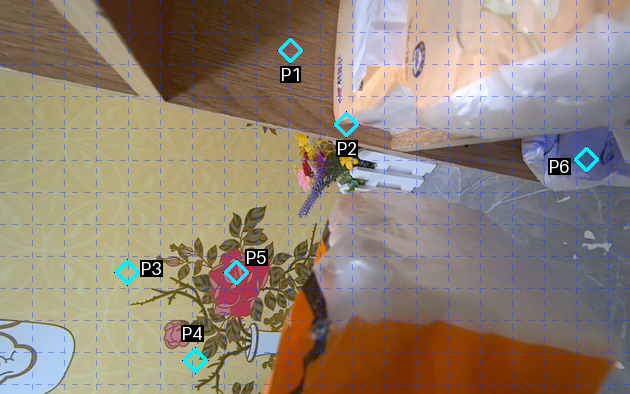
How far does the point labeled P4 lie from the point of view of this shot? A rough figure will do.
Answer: 68 cm
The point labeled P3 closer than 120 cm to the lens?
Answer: yes
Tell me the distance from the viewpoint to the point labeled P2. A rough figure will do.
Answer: 24 cm
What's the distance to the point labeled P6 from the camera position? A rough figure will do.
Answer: 20 cm
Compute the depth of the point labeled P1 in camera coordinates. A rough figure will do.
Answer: 23 cm
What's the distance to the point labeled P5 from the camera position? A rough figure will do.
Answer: 73 cm
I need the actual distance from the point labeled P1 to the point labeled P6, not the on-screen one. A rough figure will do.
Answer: 20 cm
